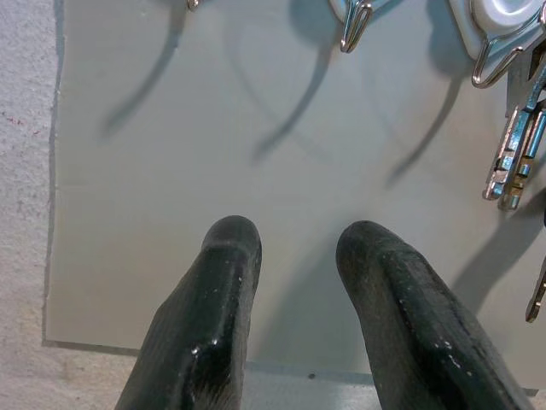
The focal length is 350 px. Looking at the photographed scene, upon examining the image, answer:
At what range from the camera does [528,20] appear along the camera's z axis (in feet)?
0.47

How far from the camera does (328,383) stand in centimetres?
19.4

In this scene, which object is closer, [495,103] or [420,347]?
[420,347]

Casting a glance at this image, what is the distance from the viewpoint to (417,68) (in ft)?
0.50

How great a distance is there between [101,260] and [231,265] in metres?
0.11

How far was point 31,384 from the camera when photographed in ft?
0.58

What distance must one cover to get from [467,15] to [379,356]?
143 millimetres

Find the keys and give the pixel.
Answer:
(512, 154)

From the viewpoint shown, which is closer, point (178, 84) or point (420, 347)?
point (420, 347)

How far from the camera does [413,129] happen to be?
158 mm

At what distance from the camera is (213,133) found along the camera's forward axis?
149 millimetres

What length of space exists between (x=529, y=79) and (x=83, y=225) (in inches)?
7.67

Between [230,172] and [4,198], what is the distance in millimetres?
98

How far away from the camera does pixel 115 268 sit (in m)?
0.16

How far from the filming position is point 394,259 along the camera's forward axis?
0.244 ft

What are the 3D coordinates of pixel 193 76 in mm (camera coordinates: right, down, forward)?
(-34, -52, 143)

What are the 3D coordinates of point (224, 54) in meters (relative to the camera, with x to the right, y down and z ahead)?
(-0.021, -0.061, 0.142)
